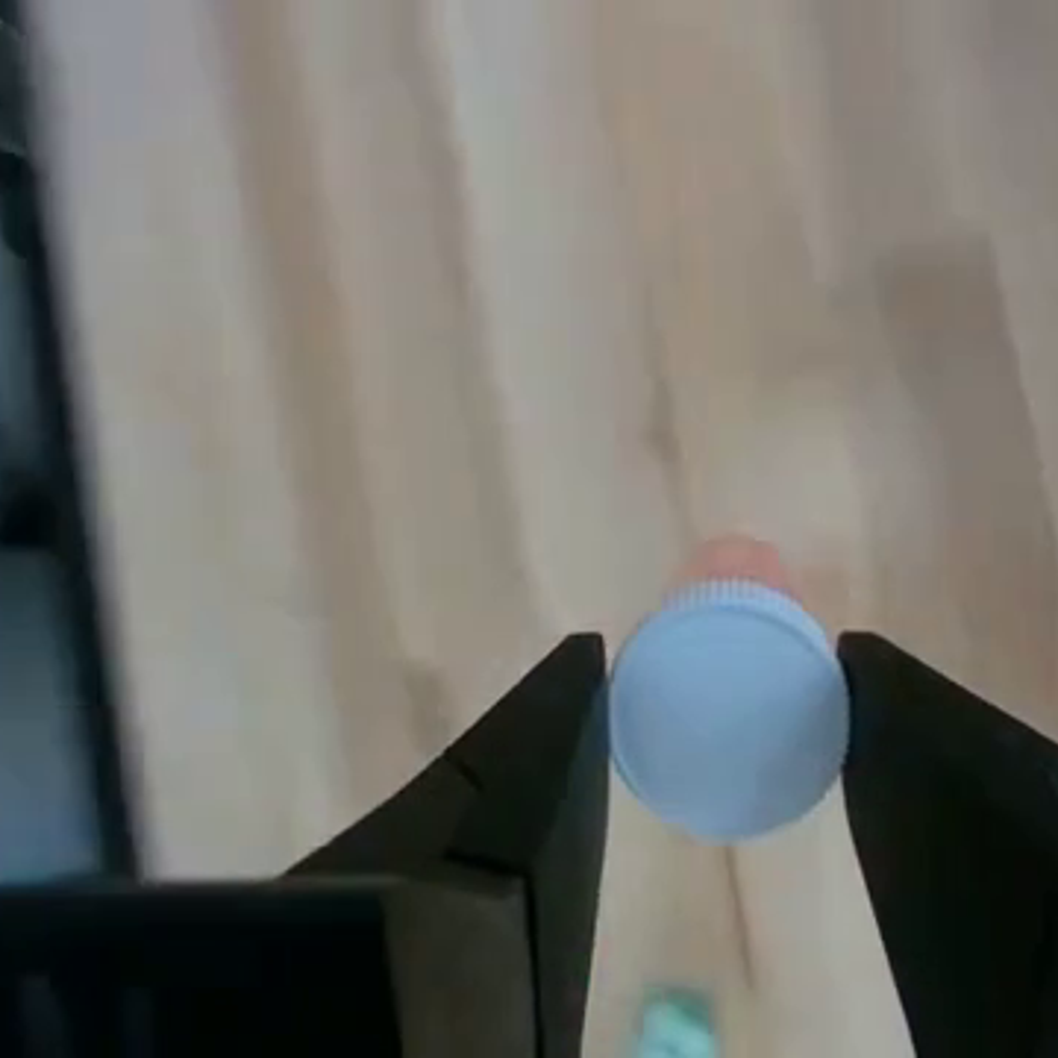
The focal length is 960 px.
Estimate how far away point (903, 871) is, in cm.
8.5
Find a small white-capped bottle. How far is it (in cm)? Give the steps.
Location: (724, 709)
Edge pixels: (641, 624), (838, 778)
Apparent size = √((838 − 641)² + (778 − 624)²) = 250 px
Real size ≈ 2.6 cm
Depth = focal length × real size ÷ apparent size = 960 × 2.6 ÷ 250 = 10.0 cm
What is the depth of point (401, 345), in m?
0.28
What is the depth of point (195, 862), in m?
0.29
